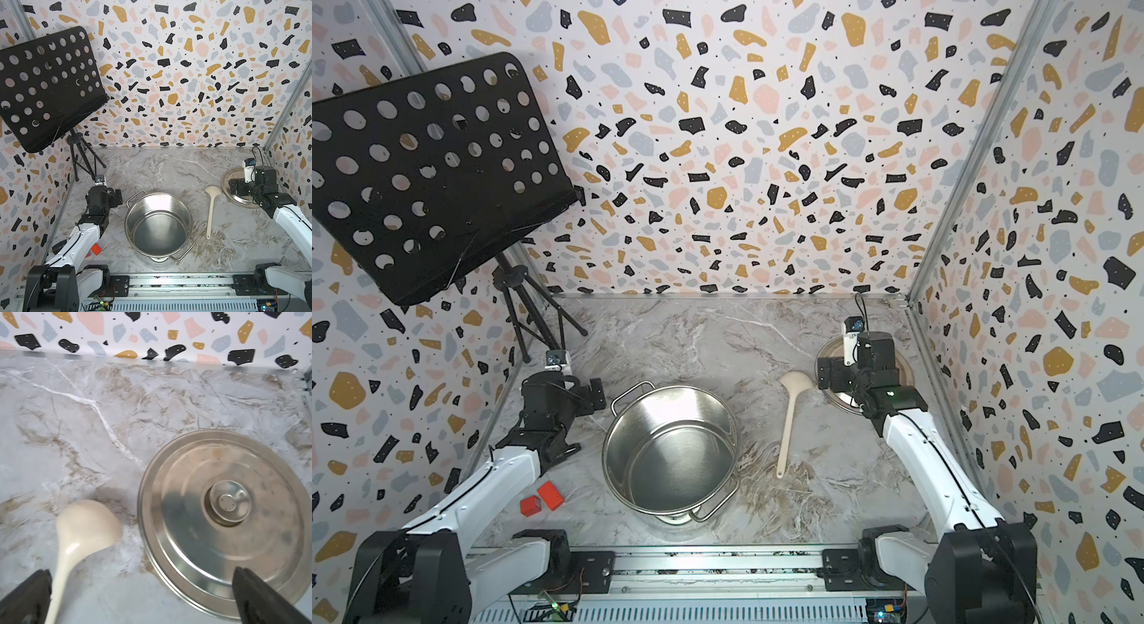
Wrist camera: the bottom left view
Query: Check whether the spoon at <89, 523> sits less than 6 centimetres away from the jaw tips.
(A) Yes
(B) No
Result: B
